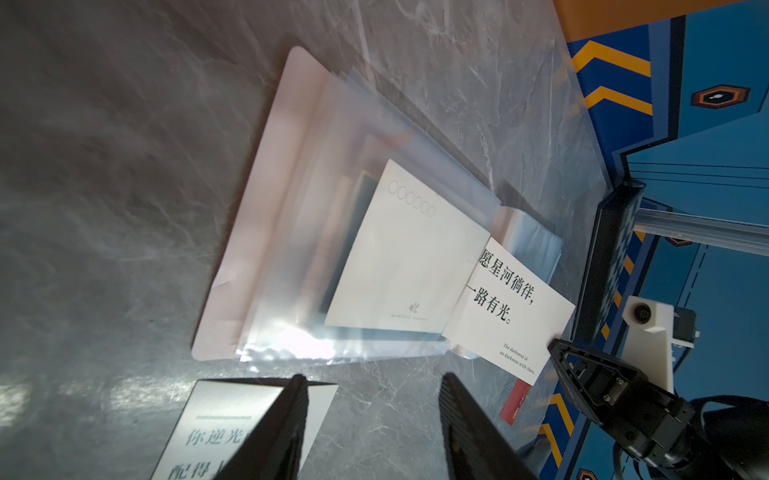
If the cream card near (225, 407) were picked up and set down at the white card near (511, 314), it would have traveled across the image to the right.
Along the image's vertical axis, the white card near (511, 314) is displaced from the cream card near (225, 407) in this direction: up.
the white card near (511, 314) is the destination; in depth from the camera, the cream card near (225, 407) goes farther
